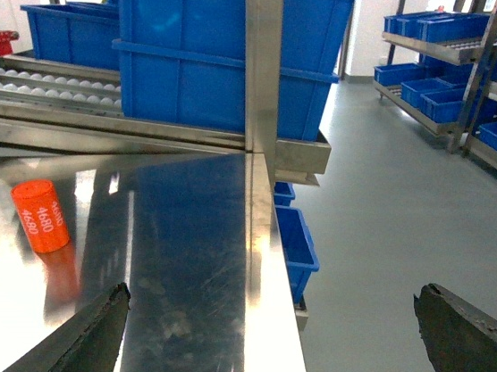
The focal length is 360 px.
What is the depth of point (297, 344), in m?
0.337
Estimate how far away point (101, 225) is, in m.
0.520
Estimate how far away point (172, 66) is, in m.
0.763
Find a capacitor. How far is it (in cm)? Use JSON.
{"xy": [39, 216], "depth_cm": 43.2}
